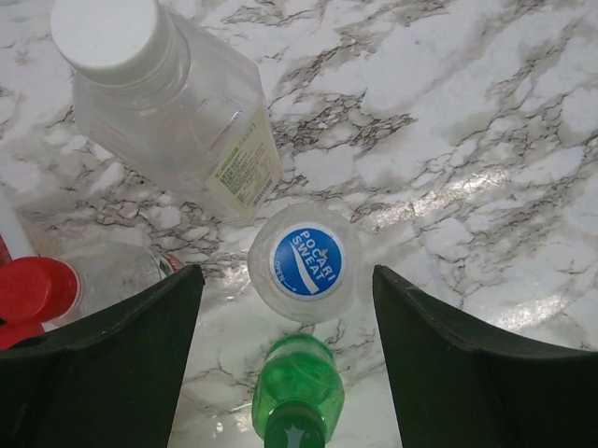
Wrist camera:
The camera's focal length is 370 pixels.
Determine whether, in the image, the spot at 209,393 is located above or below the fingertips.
The spot at 209,393 appears below the fingertips in the image.

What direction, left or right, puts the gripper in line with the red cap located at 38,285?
Going by the photo, left.

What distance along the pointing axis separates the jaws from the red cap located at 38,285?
Looks like 0.5 cm.

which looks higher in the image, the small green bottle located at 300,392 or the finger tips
In the image, the finger tips appear higher than the small green bottle located at 300,392.

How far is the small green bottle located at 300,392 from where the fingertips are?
Approximately 9.1 cm.

